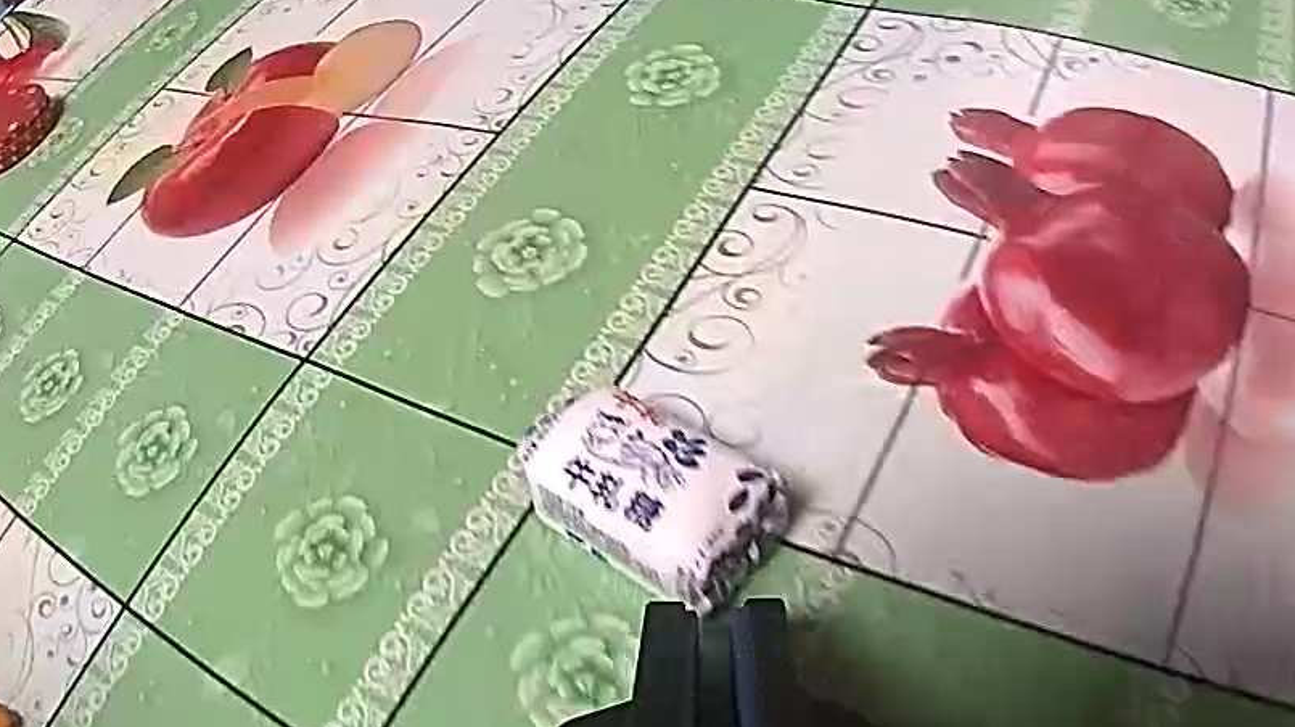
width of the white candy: 2.4 cm
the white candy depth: 13.6 cm
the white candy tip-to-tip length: 3.9 cm
